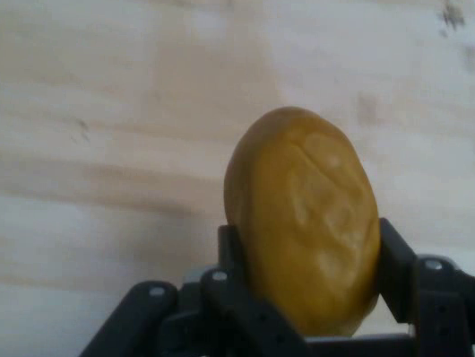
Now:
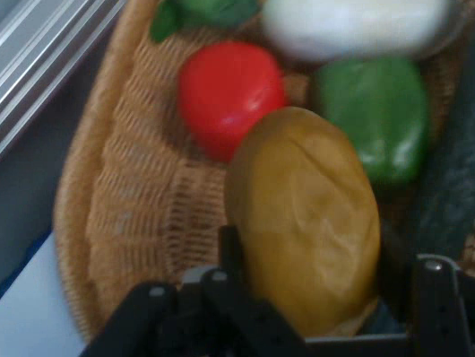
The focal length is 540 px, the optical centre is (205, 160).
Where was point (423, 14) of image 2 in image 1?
out of view
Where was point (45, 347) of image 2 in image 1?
out of view
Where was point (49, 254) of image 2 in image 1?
out of view
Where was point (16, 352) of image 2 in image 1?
out of view
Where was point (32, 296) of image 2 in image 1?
out of view
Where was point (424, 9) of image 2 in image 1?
out of view
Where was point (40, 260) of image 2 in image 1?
out of view
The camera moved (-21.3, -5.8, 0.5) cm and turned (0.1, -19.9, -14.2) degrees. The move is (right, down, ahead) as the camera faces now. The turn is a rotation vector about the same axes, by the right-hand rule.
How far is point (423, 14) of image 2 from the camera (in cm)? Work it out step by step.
In image 1: out of view, so can't triangulate
Estimated depth ≈ 32.3 cm
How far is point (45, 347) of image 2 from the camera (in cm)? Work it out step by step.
In image 1: out of view, so can't triangulate
Estimated depth ≈ 34.0 cm
